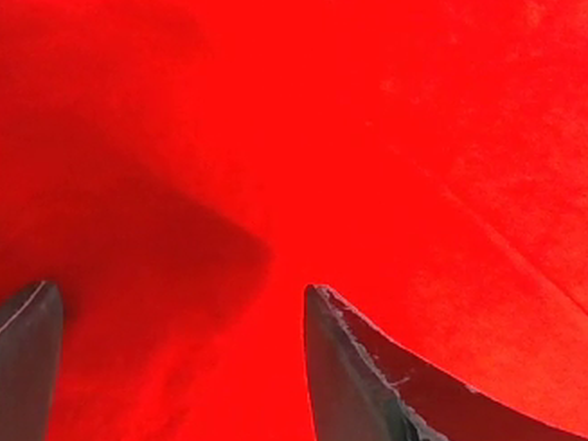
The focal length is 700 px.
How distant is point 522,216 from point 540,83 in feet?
0.12

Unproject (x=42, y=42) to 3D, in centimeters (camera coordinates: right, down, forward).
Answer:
(-4.8, -3.4, 12.8)

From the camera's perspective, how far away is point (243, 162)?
6.08 inches

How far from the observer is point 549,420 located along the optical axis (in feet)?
0.76

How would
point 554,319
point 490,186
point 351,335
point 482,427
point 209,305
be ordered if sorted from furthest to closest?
1. point 554,319
2. point 490,186
3. point 209,305
4. point 351,335
5. point 482,427

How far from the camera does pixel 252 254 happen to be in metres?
0.16

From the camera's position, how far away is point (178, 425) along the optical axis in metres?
0.17

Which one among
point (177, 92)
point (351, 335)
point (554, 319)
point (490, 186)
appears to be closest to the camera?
point (351, 335)

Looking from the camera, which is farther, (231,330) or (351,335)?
(231,330)

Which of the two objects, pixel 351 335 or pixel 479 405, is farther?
pixel 351 335

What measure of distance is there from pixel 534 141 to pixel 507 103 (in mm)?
15

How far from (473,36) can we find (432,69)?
0.042 ft

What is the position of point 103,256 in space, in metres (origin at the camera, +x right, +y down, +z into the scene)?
(-0.041, 0.008, 0.148)

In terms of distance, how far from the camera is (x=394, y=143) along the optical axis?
0.17 meters

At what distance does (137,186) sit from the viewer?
0.15 meters

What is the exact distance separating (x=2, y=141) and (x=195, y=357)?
0.225 feet

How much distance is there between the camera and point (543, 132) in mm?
187

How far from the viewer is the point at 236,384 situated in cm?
17.5

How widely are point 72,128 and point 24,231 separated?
2.4 centimetres

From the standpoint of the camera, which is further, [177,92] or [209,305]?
[209,305]

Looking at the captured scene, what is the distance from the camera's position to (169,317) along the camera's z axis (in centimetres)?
16.1

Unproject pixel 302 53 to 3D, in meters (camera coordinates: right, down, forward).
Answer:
(0.002, -0.036, 0.151)

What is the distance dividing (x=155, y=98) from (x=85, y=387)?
0.07 metres
